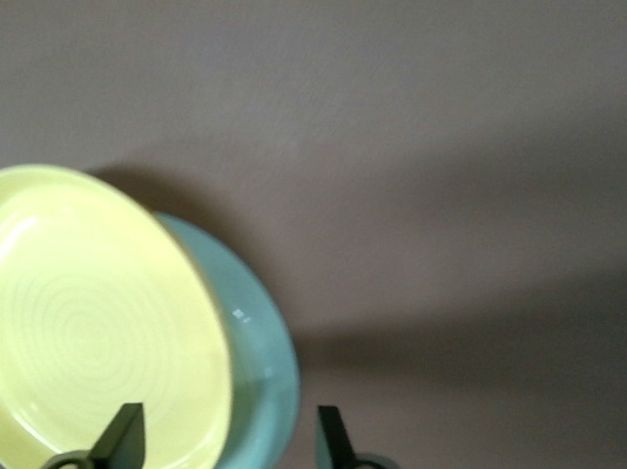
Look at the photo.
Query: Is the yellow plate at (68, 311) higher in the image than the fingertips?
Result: yes
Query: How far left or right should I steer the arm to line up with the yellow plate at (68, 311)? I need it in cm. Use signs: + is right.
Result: -9.4
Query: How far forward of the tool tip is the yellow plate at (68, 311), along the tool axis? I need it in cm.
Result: 8.6
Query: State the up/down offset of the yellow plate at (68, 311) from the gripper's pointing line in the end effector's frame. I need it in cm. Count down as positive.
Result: -2.4
